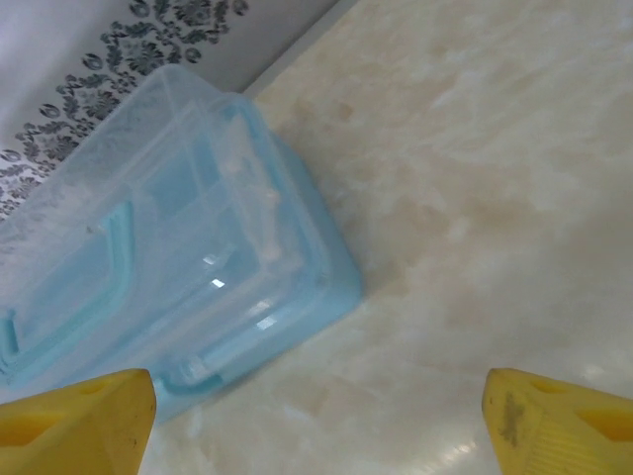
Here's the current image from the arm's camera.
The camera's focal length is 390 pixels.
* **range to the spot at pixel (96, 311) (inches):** 7.5
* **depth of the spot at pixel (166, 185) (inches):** 8.1
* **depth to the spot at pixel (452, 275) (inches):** 9.2
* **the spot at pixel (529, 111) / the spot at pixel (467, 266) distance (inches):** 4.1
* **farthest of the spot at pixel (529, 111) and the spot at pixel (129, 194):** spot at pixel (529, 111)
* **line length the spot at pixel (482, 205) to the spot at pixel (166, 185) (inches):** 7.2
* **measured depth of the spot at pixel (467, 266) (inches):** 9.1
